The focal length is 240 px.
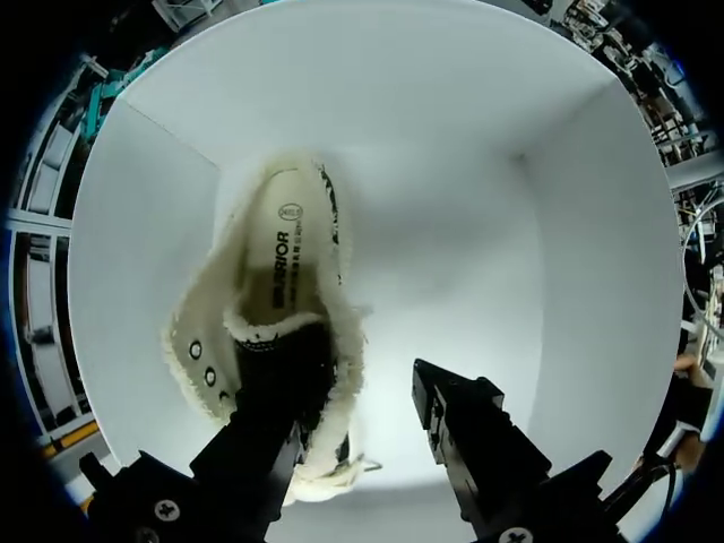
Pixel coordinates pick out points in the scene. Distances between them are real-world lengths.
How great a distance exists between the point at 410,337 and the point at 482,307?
0.209ft

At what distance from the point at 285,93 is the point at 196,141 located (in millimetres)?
87

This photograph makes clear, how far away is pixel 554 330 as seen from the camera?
160 millimetres

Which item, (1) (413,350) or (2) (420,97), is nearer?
(2) (420,97)

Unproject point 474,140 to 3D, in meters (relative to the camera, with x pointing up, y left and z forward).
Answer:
(0.118, -0.090, 0.166)

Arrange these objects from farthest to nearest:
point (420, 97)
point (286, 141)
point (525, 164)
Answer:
point (525, 164)
point (286, 141)
point (420, 97)

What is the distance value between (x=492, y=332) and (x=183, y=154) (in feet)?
0.951

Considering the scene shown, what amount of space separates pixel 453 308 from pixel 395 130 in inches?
5.71

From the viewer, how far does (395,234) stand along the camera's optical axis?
0.576 feet

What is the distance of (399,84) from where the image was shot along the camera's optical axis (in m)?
0.108

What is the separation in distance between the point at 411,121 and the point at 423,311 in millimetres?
144

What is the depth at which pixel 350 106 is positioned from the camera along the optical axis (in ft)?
0.424

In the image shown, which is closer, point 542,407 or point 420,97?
point 420,97

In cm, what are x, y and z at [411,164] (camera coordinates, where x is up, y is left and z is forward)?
(9.2, -3.4, 17.6)

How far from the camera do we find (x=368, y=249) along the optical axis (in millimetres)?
175

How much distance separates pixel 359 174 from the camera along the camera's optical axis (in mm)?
175

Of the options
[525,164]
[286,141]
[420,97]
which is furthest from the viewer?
[525,164]

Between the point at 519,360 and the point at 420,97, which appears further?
the point at 519,360

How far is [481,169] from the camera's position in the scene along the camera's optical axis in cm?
17.8

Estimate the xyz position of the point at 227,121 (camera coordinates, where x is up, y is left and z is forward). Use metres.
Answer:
(0.110, 0.099, 0.118)

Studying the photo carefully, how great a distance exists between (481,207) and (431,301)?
8.9 cm

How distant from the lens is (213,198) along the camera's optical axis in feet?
0.551

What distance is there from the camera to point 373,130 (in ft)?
0.519
